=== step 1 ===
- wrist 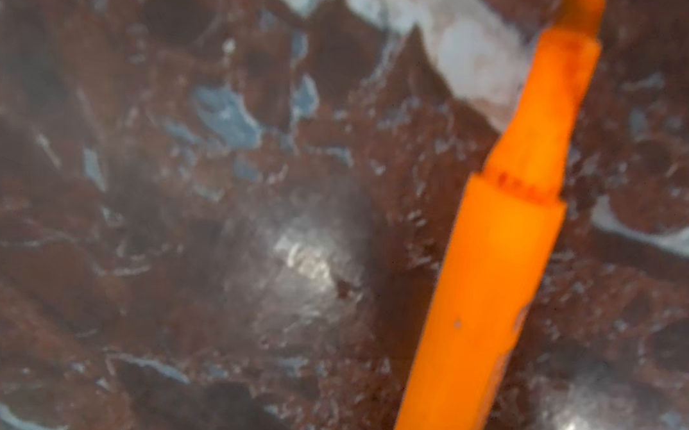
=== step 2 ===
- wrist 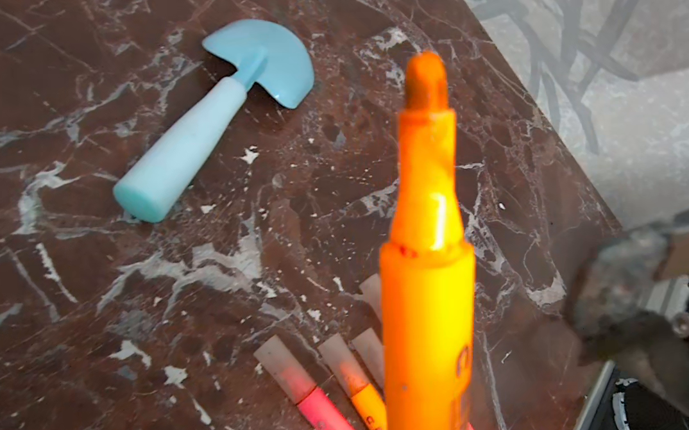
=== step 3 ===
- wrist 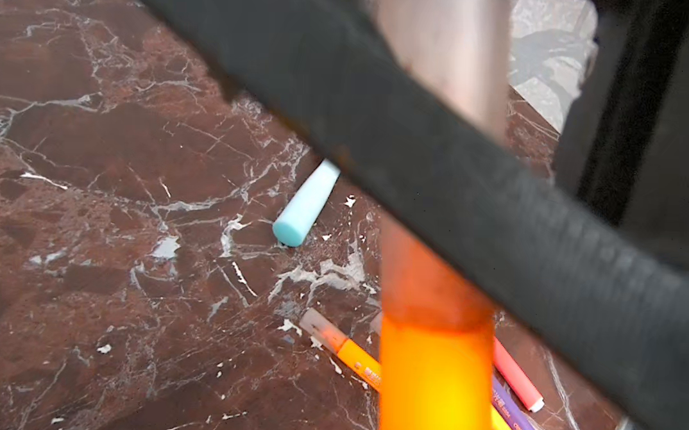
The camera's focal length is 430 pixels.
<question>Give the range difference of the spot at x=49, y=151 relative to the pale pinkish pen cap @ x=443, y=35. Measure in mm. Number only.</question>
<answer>325</answer>
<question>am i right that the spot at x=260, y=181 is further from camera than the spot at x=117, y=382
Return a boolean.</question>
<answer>true</answer>
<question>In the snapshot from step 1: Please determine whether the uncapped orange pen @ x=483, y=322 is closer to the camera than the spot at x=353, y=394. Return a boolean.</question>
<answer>true</answer>
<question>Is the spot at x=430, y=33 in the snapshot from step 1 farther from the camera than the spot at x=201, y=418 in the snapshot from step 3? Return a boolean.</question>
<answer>false</answer>
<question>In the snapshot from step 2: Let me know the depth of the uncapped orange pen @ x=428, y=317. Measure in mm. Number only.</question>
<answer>61</answer>
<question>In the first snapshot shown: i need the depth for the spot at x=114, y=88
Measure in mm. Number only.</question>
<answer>80</answer>
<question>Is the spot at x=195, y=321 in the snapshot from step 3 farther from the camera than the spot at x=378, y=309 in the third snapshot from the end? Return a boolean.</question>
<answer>true</answer>
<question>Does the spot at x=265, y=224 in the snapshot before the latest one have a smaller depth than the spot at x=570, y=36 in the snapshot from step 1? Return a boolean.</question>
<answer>false</answer>
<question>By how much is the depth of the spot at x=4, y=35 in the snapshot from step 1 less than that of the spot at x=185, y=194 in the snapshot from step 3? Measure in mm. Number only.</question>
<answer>296</answer>
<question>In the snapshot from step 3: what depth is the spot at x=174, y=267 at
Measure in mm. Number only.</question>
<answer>336</answer>
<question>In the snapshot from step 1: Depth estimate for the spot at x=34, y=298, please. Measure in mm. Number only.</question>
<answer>96</answer>
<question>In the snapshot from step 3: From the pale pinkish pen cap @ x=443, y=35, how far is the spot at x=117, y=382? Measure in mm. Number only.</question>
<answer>293</answer>
